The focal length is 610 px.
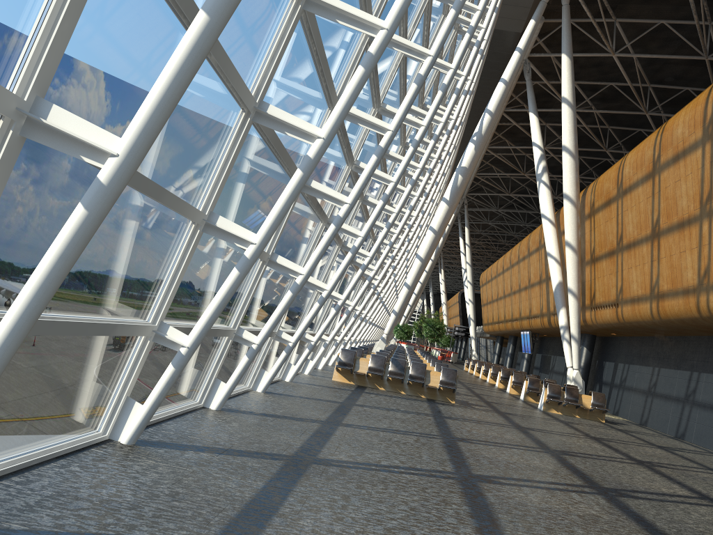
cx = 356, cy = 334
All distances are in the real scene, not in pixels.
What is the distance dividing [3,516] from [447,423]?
28.8 ft

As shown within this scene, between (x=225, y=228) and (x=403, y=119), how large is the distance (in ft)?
12.1

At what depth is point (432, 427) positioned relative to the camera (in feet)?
34.8

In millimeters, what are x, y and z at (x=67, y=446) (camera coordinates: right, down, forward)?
(-2414, 936, 5134)

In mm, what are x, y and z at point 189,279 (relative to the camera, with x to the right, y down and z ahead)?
(-1670, -543, 6120)

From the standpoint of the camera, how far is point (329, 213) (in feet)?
36.1

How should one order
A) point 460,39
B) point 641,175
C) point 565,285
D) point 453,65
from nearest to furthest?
point 453,65, point 641,175, point 460,39, point 565,285

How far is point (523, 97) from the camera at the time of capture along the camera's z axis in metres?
36.9

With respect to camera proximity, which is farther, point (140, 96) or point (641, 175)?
point (641, 175)

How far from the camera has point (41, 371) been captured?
4.26 meters

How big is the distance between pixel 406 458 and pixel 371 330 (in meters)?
25.1

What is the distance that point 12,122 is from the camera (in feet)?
9.74

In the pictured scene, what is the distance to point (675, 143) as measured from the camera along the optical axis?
1481 cm

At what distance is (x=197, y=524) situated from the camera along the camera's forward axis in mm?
3966

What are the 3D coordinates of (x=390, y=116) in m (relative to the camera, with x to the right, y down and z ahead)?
(0.61, -3.88, 10.94)

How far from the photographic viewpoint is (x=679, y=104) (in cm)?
3607

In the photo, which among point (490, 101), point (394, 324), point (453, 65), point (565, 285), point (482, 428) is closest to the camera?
point (453, 65)

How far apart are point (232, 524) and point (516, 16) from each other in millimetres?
24046

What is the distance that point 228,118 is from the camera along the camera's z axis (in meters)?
5.34

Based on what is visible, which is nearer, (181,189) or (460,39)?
(181,189)

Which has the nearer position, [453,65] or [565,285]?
[453,65]

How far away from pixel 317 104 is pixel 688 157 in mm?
10506

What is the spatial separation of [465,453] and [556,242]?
61.3 feet
